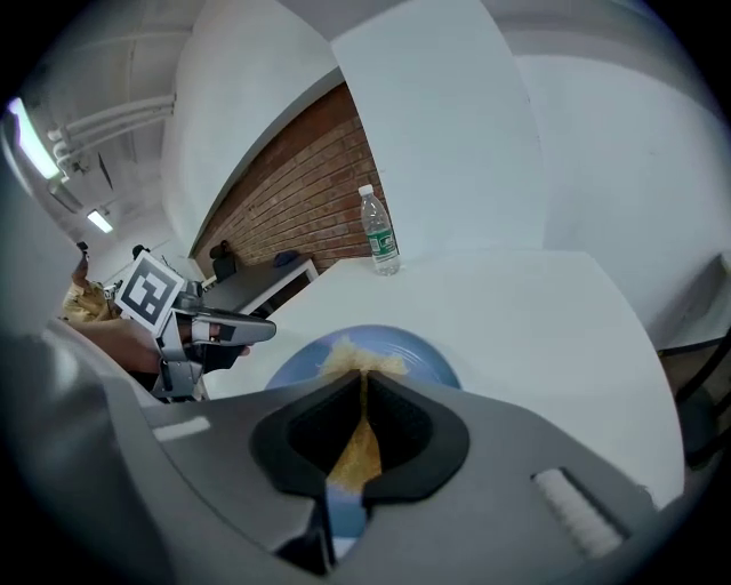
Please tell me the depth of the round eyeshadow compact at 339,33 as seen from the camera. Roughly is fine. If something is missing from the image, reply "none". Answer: none
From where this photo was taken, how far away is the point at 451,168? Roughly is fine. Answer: 34 centimeters from the camera.
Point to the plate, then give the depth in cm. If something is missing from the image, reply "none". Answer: 423,354, 20 centimeters
